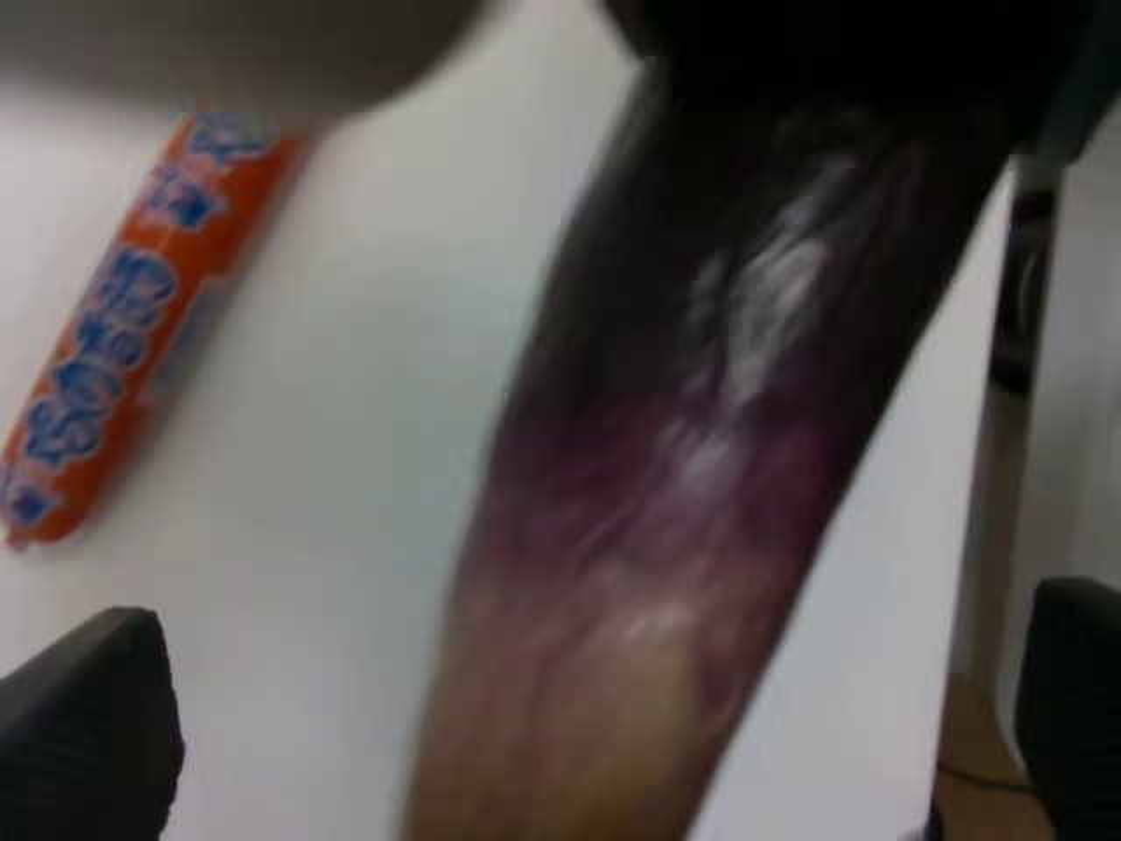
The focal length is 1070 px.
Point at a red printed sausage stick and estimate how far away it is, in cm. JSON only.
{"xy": [123, 375], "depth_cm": 27.3}
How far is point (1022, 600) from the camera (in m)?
0.511
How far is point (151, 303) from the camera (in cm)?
26.9
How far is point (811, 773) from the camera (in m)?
0.305
